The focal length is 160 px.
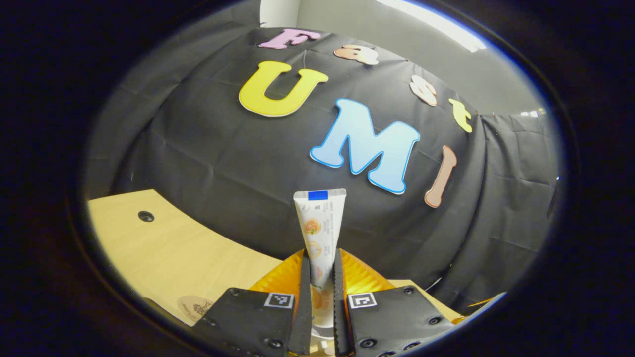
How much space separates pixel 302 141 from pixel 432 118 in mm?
717

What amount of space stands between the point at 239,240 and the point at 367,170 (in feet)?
1.905

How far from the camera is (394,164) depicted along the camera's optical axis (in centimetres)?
58.4

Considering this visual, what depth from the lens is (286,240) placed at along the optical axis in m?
0.545

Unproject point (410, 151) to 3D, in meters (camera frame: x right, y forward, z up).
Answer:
(0.398, 0.594, 0.151)

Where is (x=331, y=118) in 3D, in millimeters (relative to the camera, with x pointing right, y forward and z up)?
(55, 591, 292)

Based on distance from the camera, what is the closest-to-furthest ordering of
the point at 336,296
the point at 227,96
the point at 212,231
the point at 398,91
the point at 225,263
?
the point at 336,296 < the point at 225,263 < the point at 212,231 < the point at 227,96 < the point at 398,91

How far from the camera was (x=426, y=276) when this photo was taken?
639 millimetres

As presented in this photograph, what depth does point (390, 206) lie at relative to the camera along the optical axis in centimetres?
58.1

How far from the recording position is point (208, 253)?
1.016 ft

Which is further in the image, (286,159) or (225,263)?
(286,159)

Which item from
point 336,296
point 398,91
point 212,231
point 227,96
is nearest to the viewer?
point 336,296

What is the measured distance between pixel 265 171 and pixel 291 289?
0.514 m

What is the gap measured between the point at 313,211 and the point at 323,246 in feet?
0.105

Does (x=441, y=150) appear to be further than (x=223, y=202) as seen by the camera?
Yes

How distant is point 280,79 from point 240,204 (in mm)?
631

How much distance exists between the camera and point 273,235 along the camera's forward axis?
53.8cm

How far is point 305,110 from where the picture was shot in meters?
0.575

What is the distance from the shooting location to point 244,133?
0.534m

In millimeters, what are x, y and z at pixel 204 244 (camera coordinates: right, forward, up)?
(-330, 342, -205)

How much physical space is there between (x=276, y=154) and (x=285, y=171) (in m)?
0.083

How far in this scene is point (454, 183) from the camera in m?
0.635
